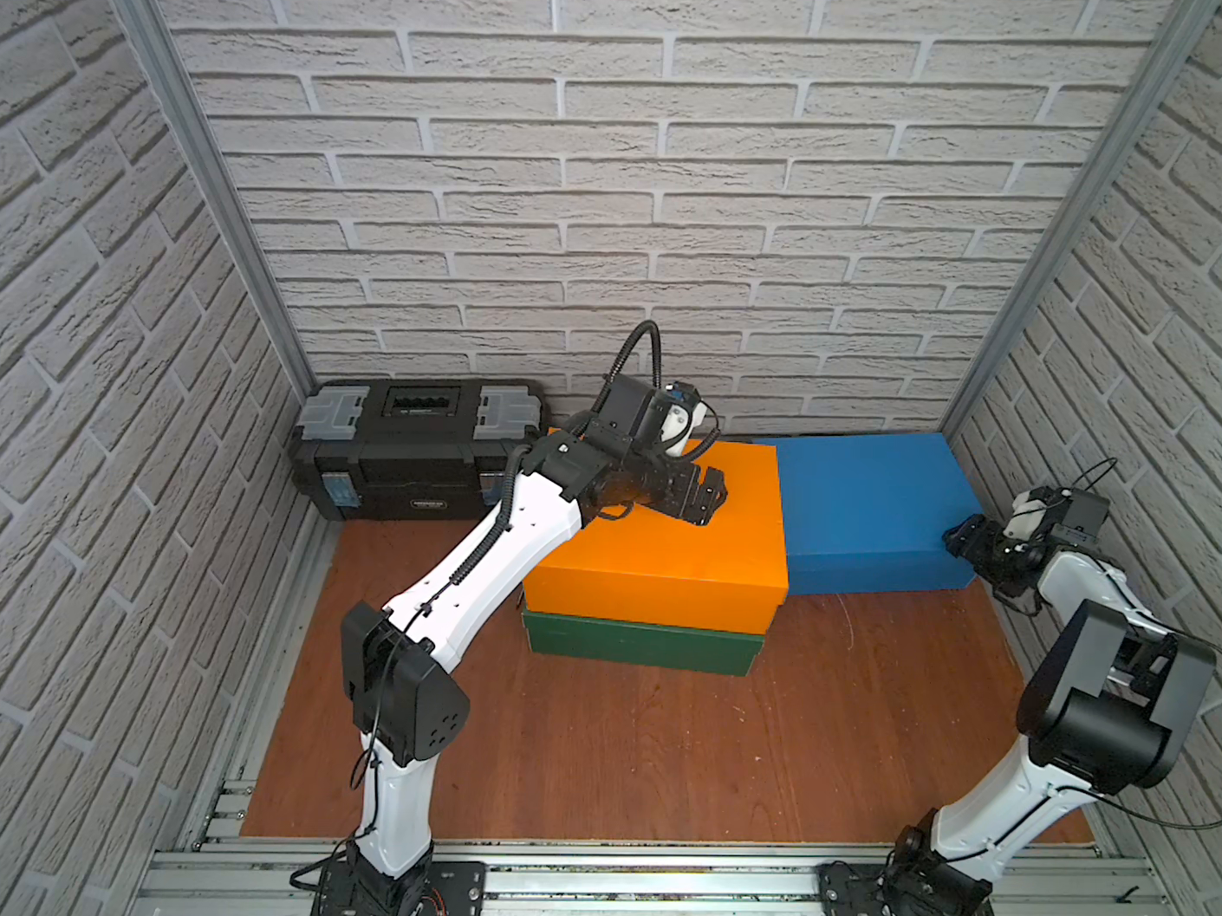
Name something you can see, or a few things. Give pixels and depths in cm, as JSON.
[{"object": "green shoebox", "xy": [558, 634], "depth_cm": 89.6}, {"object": "black plastic toolbox", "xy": [359, 449], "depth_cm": 99.0}]
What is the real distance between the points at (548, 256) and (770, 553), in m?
0.562
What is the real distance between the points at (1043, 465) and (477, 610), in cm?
91.2
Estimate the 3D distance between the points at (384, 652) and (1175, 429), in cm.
90.9
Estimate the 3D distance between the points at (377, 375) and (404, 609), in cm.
75.5
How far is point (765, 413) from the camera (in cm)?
121.0
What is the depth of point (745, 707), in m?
0.913
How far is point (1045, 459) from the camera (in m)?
0.962
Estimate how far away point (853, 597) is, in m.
1.032
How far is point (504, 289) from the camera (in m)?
1.008
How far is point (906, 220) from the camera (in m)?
0.919
